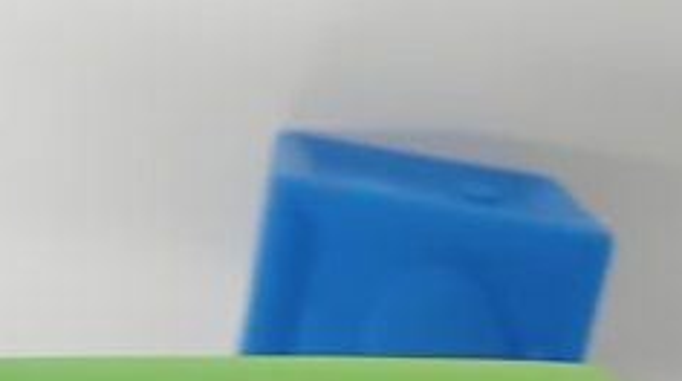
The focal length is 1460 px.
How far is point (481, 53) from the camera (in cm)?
26.9
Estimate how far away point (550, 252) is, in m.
0.228
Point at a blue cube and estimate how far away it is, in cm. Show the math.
Pixel: (400, 252)
Edge pixels: (260, 240), (596, 296)
Size in pixels = sqrt((596 - 260)^2 + (296 - 240)^2) = 341 px
True size ≈ 5.3 cm
Distance = focal length * true size / size in pixels = 1460 * 5.3 / 341 = 22.7 cm
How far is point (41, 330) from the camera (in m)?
0.284
